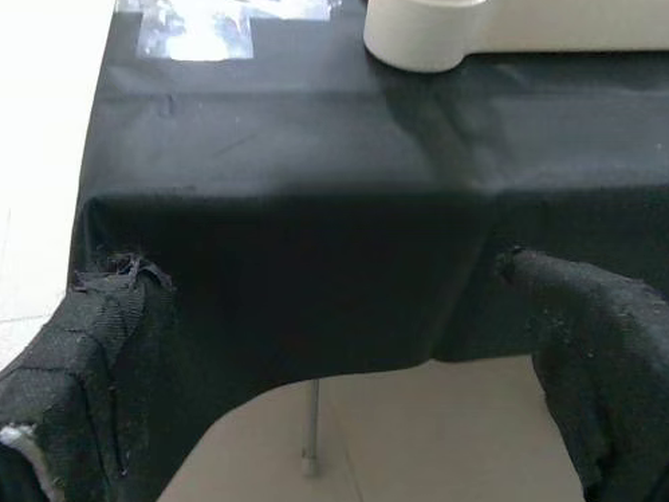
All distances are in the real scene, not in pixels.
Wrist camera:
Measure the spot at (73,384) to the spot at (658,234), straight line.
About 0.242 meters.

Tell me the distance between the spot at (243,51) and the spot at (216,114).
I get 0.056 meters.

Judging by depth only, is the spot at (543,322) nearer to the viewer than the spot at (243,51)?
Yes

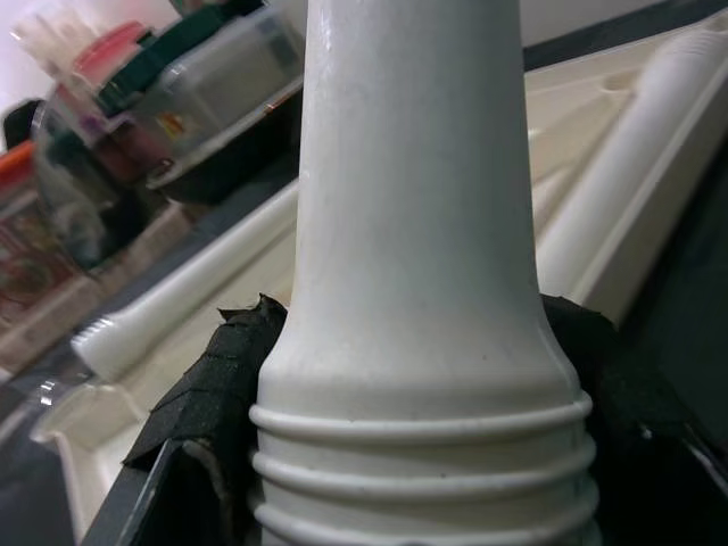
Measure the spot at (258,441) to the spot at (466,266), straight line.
About 0.038 meters.

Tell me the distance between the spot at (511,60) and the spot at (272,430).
I get 0.062 meters.

